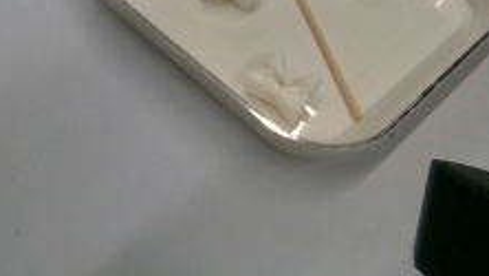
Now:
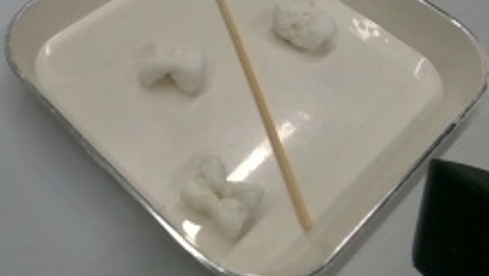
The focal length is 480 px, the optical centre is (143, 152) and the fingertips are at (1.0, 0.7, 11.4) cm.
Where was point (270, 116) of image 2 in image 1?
[319, 30]
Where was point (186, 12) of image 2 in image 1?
out of view
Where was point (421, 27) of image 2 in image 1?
out of view
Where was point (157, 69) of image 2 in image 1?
out of view
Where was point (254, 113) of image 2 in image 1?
[304, 27]
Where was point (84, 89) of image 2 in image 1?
[150, 2]
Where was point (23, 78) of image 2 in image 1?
out of view
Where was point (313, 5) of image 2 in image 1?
out of view
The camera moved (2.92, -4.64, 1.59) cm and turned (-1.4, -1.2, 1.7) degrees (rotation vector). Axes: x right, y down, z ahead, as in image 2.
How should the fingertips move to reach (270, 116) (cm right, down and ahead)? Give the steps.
In image 1: (319, 30)
Lens distortion: small
Corrected for the turn = (319, 30) rotated by (1.4, 1.2, -1.7) degrees = (328, 11)
Shift in y = 11 - 116 = -105 px
Pixels from centre = 11 - 152 = -141 px
Depth = (focal length * move down - pixels from centre * move ahead) / shift = (480 * (-4.64) - (-141) * 1.59) / (-105) = (-2227.2 - (-224.19)) / (-105) = -2003.01 / (-105) = 19.1 cm
Right of the camera = (x - centre x) * depth / focal length = (270 - 143) * 19.1 / 480 = 5.1 cm
Down from the camera = (y - centre y) * depth / focal length = (116 - 152) * 19.1 / 480 = -1.4 cm
From the fingertips = (right, down, depth) - fingertips = (5.1, -1.4, 19.1) - (1.0, 0.7, 11.4) = (4.1, -2.1, 7.7) cm
Would the fingertips close on that exact spot? no
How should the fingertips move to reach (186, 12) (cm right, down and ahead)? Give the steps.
In image 1: out of view, so can't triangulate
Depth by eye: about 21.7 cm
Right of the camera = (x - centre x) * depth / focal length = (186 - 143) * 21.7 / 480 = 1.9 cm
Down from the camera = (y - centre y) * depth / focal length = (12 - 152) * 21.7 / 480 = -6.3 cm
From the fingertips = (right, down, depth) - fingertips = (1.9, -6.3, 21.7) - (1.0, 0.7, 11.4) = (0.9, -7.0, 10.3) cm
Would the fingertips close on that exact spot? no
